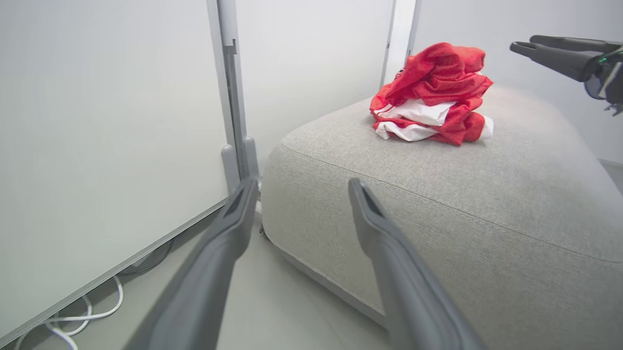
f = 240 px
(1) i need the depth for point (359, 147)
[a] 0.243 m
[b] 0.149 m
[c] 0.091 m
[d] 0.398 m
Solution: [d] 0.398 m
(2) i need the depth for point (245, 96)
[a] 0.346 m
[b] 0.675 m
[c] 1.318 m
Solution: [b] 0.675 m
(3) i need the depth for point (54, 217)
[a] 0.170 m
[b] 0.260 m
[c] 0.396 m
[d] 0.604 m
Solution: [c] 0.396 m
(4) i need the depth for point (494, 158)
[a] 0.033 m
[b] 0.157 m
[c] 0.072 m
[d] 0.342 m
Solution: [d] 0.342 m
